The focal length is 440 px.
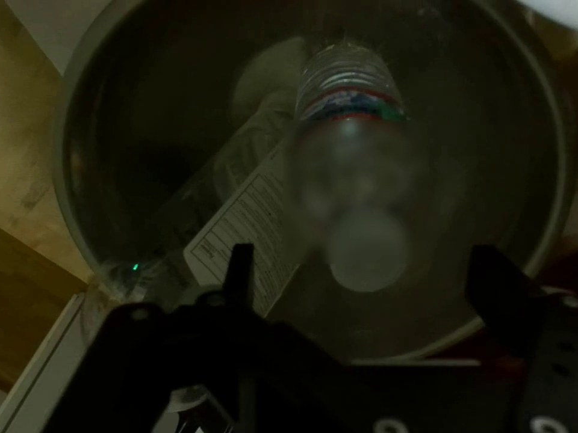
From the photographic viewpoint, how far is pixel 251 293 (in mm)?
142

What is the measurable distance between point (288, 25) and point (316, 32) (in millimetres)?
20

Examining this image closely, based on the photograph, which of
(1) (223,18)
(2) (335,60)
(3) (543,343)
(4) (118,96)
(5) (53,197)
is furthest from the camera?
(5) (53,197)

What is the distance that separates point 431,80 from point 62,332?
1.82m

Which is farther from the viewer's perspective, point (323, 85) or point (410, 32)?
point (410, 32)

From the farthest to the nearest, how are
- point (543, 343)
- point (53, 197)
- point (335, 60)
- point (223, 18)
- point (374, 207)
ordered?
point (53, 197) → point (223, 18) → point (335, 60) → point (374, 207) → point (543, 343)

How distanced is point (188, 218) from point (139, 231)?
1.36 inches

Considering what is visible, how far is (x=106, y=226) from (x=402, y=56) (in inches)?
8.84

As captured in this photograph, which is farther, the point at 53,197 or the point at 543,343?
the point at 53,197

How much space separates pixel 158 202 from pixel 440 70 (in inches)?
8.32

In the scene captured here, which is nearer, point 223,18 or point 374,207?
point 374,207

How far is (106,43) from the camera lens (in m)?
0.19

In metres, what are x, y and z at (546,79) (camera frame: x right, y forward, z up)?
(0.107, 0.187, 0.057)

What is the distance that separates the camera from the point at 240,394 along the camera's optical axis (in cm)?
10.0

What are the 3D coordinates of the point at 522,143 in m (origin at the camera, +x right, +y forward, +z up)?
(0.127, 0.245, 0.040)

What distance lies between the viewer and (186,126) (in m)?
0.31

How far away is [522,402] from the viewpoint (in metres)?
0.08

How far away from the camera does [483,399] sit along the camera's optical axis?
3.44 inches

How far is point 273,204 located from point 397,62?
134mm

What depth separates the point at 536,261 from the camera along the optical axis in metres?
0.24

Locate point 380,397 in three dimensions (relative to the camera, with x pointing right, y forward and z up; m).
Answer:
(0.016, 0.077, -0.031)

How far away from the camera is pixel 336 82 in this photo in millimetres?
234

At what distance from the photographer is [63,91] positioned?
0.660 ft
